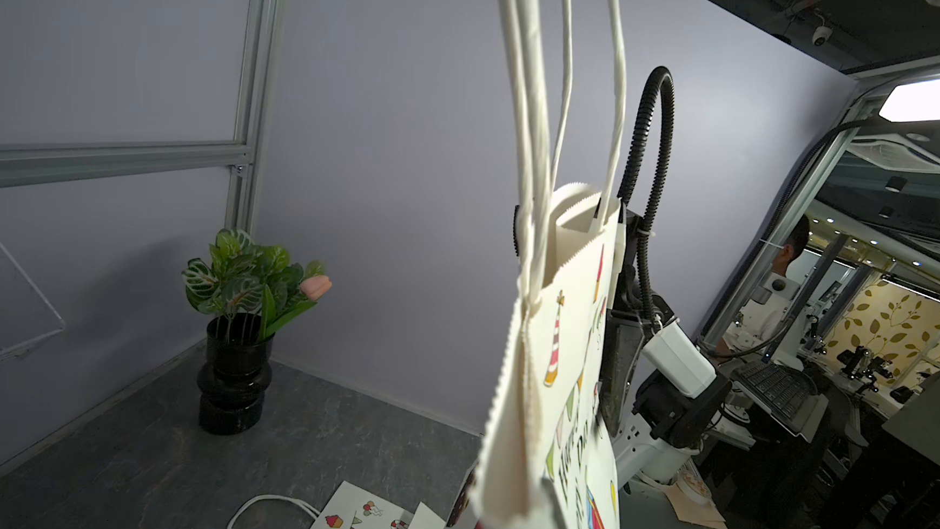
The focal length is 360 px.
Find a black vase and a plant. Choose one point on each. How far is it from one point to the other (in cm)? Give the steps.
Black vase: pixel (235, 378), depth ≈ 59.7 cm
Plant: pixel (249, 281), depth ≈ 57.4 cm
Difference in the image plane ≈ 15.3 cm
Depth difference = 59.7 - 57.4 = 2.3 cm
Straight-line distance = sqrt(difference in the image plane^2 + depth difference^2) = sqrt(15.3^2 + 2.3^2) = 15.5 cm
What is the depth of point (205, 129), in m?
0.613
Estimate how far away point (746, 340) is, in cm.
79.4
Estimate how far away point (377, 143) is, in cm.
69.7
